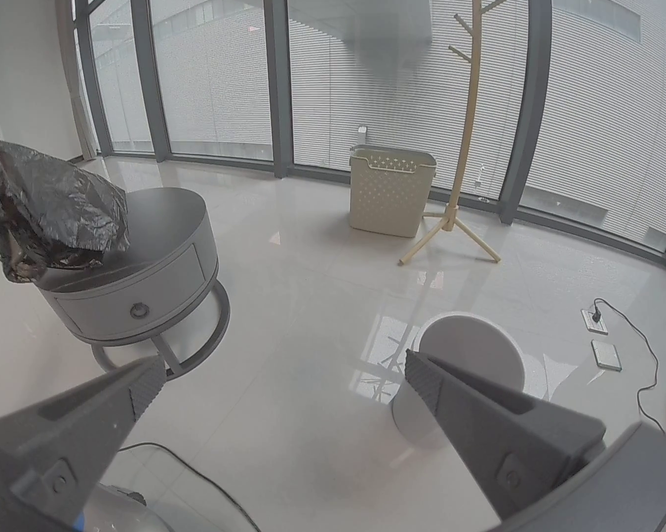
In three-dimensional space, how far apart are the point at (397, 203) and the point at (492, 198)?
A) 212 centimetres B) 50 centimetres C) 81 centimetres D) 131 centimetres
C)
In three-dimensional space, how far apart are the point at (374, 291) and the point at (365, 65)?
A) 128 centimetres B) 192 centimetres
A)
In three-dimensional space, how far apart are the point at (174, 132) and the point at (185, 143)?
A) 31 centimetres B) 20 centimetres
B)
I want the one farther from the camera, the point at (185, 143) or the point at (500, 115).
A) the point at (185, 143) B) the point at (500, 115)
A)
